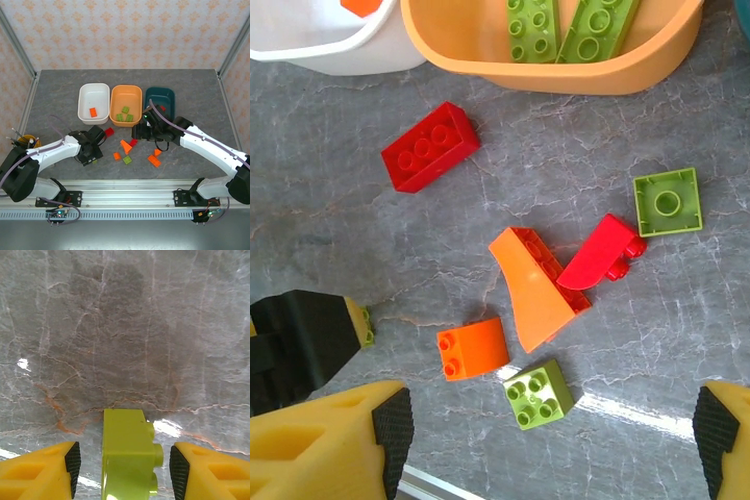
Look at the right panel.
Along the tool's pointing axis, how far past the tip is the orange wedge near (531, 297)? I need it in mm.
Approximately 125 mm.
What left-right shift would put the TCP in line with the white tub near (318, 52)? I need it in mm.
143 mm to the left.
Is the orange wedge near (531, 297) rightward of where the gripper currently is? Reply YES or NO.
NO.
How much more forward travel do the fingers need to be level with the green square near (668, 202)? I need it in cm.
Approximately 13.3 cm.
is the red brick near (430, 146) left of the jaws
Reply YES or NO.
YES.
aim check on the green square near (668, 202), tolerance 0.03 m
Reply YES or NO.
NO.
